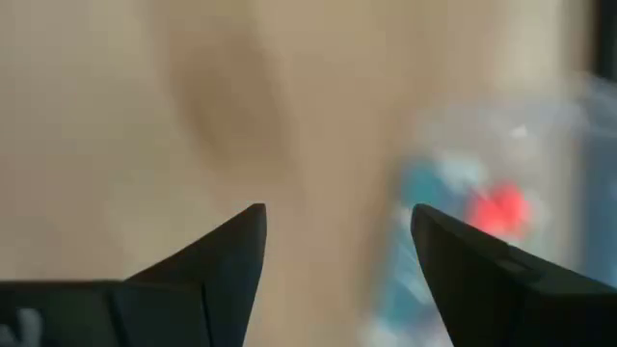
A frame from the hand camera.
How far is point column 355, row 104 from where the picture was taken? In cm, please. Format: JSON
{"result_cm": 17.4}
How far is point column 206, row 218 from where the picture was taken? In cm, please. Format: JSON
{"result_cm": 15.8}
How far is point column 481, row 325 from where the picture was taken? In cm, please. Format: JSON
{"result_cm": 7.2}
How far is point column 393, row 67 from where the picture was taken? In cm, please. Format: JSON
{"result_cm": 17.8}
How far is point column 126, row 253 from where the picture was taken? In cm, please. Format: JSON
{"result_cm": 14.7}
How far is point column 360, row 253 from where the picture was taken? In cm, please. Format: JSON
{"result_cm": 19.8}
